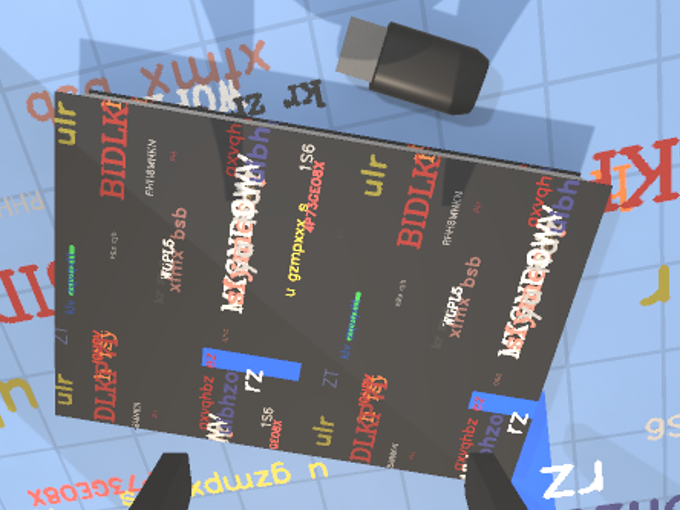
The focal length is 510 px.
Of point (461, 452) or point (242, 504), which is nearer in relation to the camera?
point (461, 452)

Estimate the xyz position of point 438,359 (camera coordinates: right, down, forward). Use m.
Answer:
(0.043, 0.046, 0.228)

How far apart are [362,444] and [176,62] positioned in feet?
0.63

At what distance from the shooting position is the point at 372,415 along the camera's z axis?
0.781 ft

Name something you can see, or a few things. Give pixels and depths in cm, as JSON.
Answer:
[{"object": "plug", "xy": [414, 66], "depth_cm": 19.6}, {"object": "book", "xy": [307, 284], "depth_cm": 21.6}]

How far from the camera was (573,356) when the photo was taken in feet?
0.85

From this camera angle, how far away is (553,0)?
206 millimetres

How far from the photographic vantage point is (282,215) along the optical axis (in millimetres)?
206

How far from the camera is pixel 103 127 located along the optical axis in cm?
19.5

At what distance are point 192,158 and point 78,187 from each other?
49 millimetres

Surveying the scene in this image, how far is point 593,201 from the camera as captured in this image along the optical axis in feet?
0.67

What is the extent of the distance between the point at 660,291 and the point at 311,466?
0.20 metres

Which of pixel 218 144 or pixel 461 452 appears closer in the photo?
pixel 218 144

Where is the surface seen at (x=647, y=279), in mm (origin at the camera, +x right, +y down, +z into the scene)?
(144, 11, 246)

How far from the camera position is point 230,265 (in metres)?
0.21

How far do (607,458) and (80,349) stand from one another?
0.893 ft

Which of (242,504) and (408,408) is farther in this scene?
(242,504)

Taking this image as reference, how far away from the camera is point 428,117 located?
22.1cm
